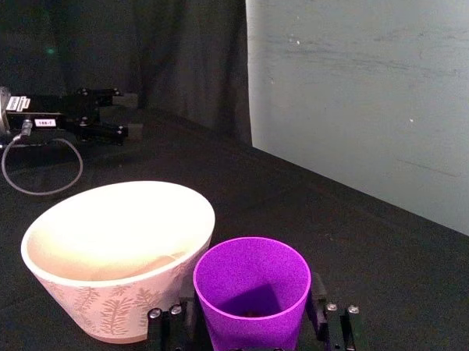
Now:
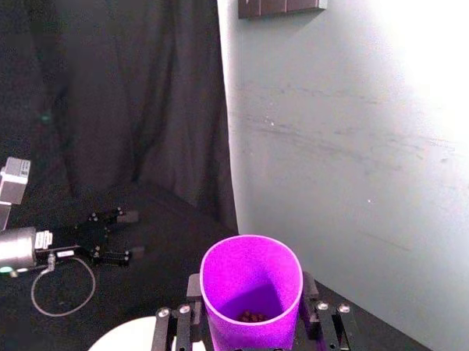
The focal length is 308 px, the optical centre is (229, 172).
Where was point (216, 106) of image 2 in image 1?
[234, 23]
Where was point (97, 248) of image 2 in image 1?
[85, 118]
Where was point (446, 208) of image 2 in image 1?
out of view
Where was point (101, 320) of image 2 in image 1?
hidden
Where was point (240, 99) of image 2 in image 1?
[262, 18]
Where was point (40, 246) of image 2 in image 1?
[14, 109]
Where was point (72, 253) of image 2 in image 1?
[54, 123]
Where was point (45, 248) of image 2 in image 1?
[19, 111]
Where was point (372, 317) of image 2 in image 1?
[425, 220]
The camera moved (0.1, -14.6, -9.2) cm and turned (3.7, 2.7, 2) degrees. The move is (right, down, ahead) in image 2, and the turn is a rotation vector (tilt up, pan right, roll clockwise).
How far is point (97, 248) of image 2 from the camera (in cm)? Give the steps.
Same point in image 1: (85, 118)
Lens distortion: small
Without the rotation = (85, 118) rotated by (-3.7, -2.7, -2) degrees = (67, 143)
Parallax in y = 143 − 248 = -105 px
Pixels from centre = 143 − 172 = -29 px
Depth = (focal length × move down − pixels from centre × move ahead) / parallax = (308 × (-14.6) − (-29) × (-9.2)) / (-105) = (-4496.8 − 266.8) / (-105) = -4763.6 / (-105) = 45.4 cm
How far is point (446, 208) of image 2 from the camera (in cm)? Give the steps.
Same point in image 1: out of view, so can't triangulate
Depth ≈ 61.0 cm
